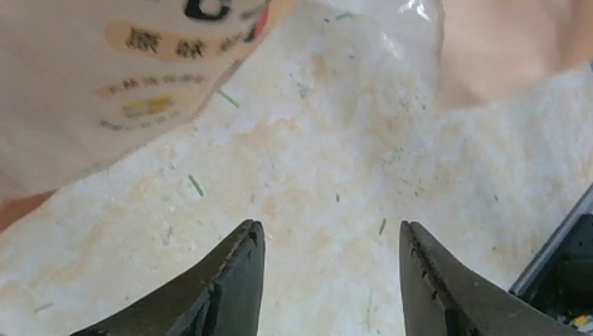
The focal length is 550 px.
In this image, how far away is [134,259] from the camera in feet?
1.02

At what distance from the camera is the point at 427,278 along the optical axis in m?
0.10

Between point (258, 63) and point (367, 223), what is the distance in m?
0.15

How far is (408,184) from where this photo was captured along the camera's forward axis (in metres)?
0.45

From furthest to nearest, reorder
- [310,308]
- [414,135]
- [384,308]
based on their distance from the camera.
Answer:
[414,135] → [384,308] → [310,308]

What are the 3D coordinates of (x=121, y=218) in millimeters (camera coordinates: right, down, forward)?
(-96, 28, 308)

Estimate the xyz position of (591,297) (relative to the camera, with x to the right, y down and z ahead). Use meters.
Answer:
(0.296, 0.130, 0.525)

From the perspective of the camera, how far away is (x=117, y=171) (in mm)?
309

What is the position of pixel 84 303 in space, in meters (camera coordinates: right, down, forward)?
(-0.111, 0.072, 0.293)

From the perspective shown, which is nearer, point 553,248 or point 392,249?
point 392,249

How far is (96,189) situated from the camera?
0.30 m

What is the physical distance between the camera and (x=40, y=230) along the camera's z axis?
28.3 centimetres

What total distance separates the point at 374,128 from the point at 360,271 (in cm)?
11.2

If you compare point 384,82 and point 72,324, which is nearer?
point 72,324

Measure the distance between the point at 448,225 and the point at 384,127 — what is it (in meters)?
0.11

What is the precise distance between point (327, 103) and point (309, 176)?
5.8 cm

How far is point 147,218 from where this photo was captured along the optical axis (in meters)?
0.32

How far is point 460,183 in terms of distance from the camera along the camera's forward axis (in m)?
0.49

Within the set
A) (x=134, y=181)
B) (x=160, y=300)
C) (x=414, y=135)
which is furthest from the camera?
(x=414, y=135)

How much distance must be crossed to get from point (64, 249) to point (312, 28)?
22.6cm

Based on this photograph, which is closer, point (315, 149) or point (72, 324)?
point (72, 324)

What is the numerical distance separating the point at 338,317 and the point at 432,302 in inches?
12.22

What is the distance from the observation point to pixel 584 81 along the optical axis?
2.168 feet
